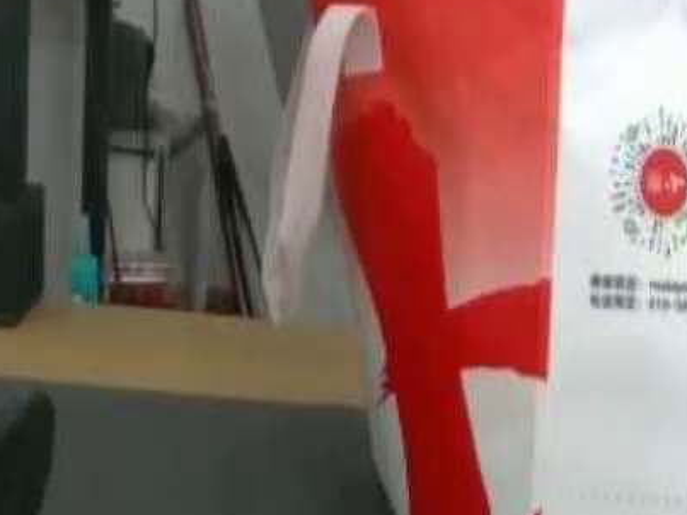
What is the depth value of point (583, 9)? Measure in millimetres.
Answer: 330 mm
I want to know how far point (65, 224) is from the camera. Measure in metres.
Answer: 1.388 m
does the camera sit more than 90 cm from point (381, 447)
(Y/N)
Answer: N
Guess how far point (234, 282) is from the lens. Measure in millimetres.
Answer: 3070 mm
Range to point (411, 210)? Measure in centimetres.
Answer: 37.0 cm
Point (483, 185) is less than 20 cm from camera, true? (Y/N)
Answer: N
